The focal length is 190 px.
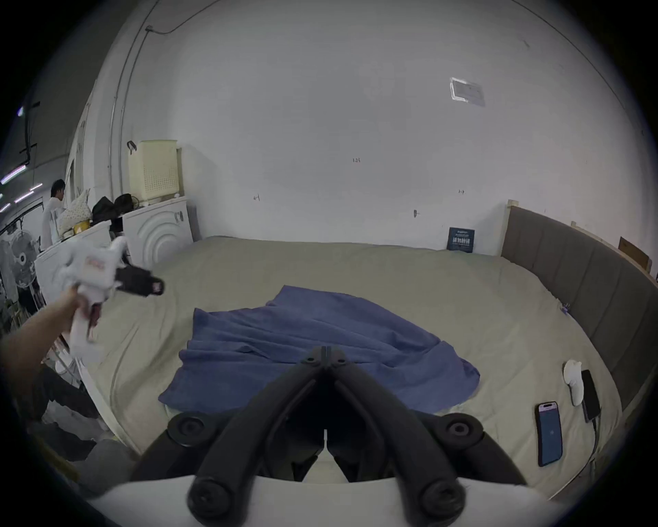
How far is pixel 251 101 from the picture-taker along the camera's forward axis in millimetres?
905

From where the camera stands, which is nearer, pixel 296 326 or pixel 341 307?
pixel 296 326

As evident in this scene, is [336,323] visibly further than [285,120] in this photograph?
No

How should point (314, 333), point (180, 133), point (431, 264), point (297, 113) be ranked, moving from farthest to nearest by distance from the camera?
point (180, 133) → point (297, 113) → point (431, 264) → point (314, 333)

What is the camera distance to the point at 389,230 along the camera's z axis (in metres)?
1.078

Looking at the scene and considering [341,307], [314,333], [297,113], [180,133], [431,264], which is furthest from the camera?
[180,133]

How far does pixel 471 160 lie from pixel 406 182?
434 millimetres

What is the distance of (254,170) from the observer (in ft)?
3.615

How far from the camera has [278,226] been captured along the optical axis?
47.87 inches

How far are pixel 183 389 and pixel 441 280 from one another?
83.7cm

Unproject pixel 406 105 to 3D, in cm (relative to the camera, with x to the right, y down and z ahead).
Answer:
(42.0, -85.7, 77.2)

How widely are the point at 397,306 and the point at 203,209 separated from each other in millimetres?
1517

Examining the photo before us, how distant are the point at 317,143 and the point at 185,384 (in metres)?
1.172

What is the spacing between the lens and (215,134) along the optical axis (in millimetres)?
1039

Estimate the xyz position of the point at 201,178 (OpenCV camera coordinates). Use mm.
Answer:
(-978, -657, 1197)

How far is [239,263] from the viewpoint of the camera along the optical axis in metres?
0.831

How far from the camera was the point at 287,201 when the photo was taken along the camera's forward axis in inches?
44.88

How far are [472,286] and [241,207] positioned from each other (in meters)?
1.381

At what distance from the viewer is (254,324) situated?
45.2 cm

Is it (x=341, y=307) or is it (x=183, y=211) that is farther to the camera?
(x=183, y=211)

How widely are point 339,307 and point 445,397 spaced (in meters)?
0.338

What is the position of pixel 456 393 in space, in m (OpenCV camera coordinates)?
(0.226, 0.229, 0.246)

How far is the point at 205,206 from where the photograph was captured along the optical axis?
4.215 feet
